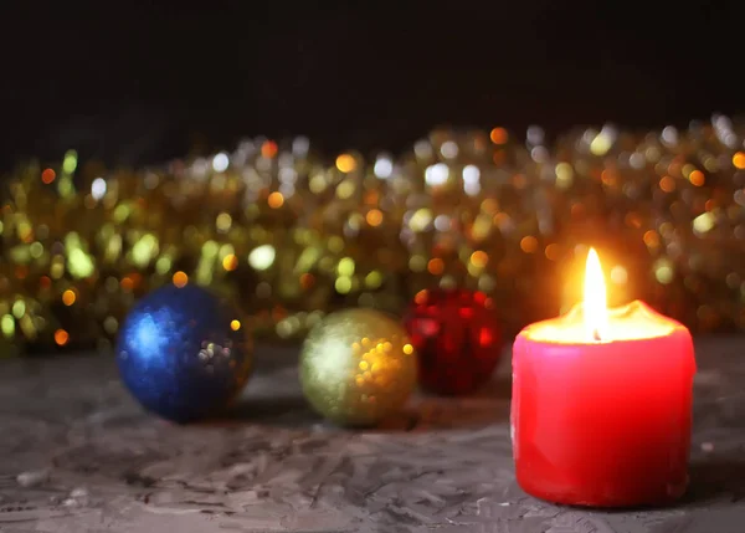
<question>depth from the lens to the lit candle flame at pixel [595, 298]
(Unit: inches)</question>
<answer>Depth: 19.6 inches.</answer>
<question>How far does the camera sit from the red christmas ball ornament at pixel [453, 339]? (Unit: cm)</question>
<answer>Roughly 65.7 centimetres.</answer>
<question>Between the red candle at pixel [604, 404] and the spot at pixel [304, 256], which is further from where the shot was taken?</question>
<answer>That would be the spot at pixel [304, 256].</answer>
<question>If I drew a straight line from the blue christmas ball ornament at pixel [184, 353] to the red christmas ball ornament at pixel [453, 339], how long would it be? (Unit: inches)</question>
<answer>Roughly 5.3 inches in a straight line.</answer>
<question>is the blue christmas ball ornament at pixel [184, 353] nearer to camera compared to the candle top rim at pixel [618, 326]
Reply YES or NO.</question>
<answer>NO.</answer>
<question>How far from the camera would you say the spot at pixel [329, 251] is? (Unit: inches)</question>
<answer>Depth: 31.9 inches.</answer>
